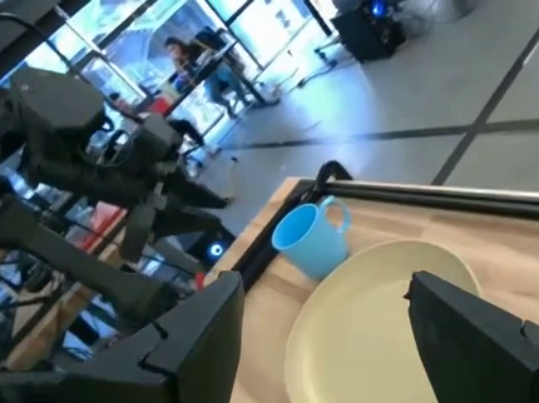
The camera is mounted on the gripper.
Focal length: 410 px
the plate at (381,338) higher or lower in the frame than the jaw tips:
lower
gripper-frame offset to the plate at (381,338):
right by 9 cm; down by 25 cm; forward by 32 cm
